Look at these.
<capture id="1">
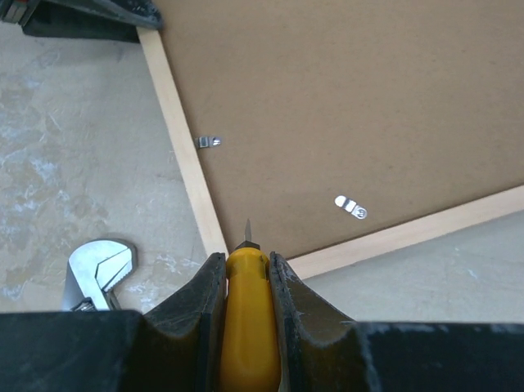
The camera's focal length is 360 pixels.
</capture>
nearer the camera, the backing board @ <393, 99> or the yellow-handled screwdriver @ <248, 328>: yellow-handled screwdriver
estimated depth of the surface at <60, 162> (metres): 0.277
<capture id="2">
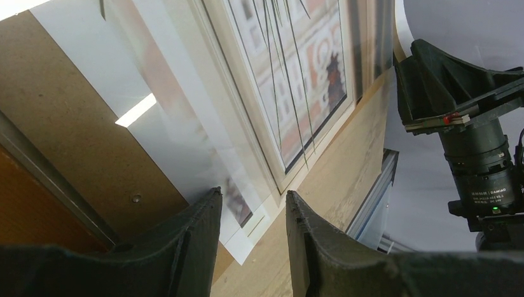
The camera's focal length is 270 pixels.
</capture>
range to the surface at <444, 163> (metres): 0.475
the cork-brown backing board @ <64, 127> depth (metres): 0.088
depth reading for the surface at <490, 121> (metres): 0.265
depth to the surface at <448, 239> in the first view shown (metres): 0.247
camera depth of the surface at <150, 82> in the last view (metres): 0.105
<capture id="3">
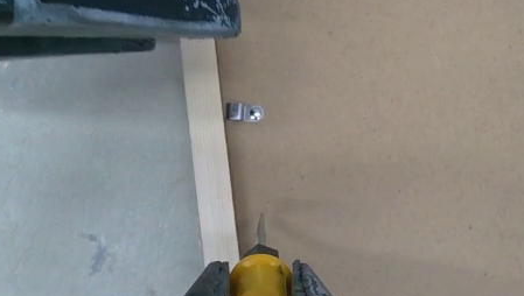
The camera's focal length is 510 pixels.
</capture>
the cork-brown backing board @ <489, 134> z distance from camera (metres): 0.223
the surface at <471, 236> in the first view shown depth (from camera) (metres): 0.245
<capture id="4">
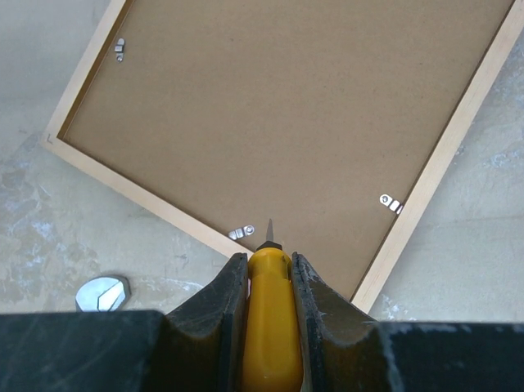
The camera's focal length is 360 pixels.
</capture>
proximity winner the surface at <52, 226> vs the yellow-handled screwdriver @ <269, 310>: yellow-handled screwdriver @ <269, 310>
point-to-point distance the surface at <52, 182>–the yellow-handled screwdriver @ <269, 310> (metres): 0.337
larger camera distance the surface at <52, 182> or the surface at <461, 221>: surface at <52, 182>
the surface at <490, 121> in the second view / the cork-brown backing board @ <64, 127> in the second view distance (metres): 0.342
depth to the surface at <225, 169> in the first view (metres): 0.256
